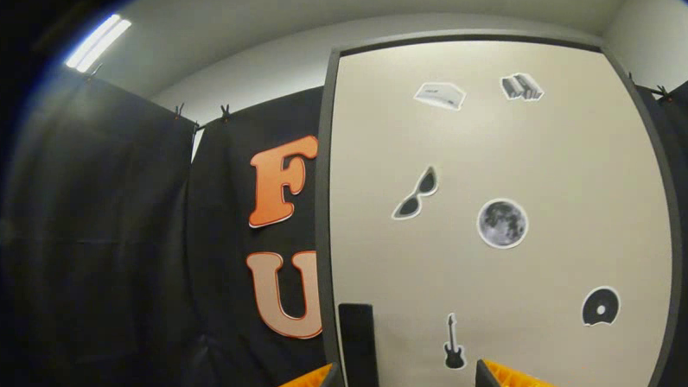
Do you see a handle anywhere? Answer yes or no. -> Yes.
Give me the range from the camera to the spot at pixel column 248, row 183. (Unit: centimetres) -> Roughly 99.0 cm.
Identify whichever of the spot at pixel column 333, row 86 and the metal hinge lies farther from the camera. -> I'd need a view that shows the metal hinge, and this one doesn't.
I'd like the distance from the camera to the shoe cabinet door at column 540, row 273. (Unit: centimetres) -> It's about 18.6 cm away.
